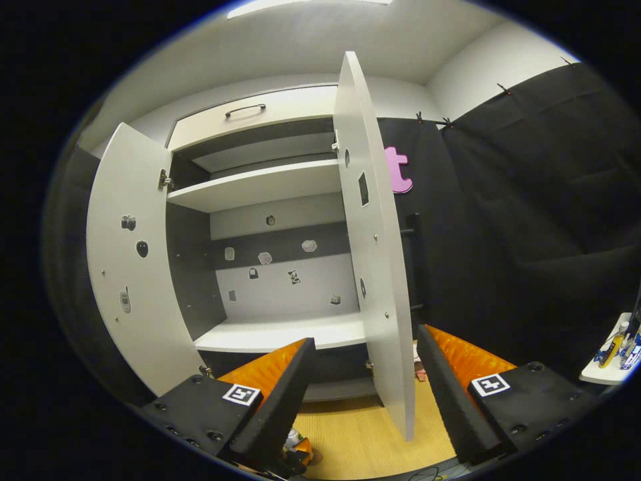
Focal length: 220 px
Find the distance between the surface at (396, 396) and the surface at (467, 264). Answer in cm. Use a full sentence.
Taking depth into account, the surface at (396, 396) and the surface at (467, 264) are 103.7 centimetres apart.
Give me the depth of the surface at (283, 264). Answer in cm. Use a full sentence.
The camera is separated from the surface at (283, 264) by 79.3 centimetres.
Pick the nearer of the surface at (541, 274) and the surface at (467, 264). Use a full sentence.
Of the surface at (541, 274) and the surface at (467, 264), the shallower in depth is the surface at (541, 274).
